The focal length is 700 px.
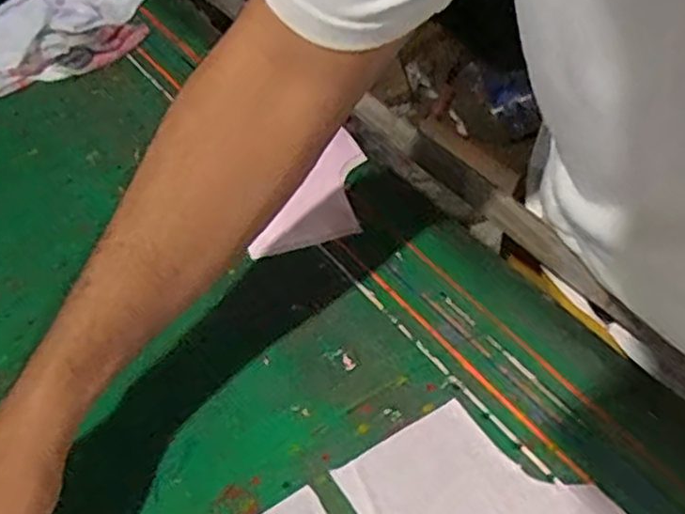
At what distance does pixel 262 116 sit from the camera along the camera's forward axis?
0.40m

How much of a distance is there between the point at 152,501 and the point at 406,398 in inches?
7.63

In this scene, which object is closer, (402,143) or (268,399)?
(268,399)

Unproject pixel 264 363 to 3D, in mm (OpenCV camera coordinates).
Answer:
(-61, 82, 533)

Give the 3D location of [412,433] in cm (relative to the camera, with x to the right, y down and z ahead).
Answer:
(4.8, 12.6, 49.7)

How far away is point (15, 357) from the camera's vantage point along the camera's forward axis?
54.3 centimetres

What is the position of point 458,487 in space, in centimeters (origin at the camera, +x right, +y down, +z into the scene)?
(7.6, 15.5, 47.0)

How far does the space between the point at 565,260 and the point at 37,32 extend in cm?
63.6

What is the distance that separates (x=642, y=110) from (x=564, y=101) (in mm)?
65

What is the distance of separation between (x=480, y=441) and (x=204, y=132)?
0.922 feet

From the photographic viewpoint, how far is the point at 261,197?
1.340 feet

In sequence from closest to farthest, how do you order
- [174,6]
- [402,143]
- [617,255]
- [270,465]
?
[617,255] → [270,465] → [402,143] → [174,6]

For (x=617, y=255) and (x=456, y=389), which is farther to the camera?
(x=456, y=389)

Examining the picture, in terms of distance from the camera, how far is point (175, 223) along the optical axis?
390mm

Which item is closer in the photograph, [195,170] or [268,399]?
[195,170]

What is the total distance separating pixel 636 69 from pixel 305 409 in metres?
0.31

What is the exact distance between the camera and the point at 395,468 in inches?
18.88

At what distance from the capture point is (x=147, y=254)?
38.6 cm

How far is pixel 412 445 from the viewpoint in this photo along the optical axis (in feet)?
1.61

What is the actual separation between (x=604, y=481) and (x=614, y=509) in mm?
21

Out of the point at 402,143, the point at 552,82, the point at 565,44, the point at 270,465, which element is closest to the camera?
the point at 565,44

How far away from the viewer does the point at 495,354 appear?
54.3cm

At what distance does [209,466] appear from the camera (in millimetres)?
476
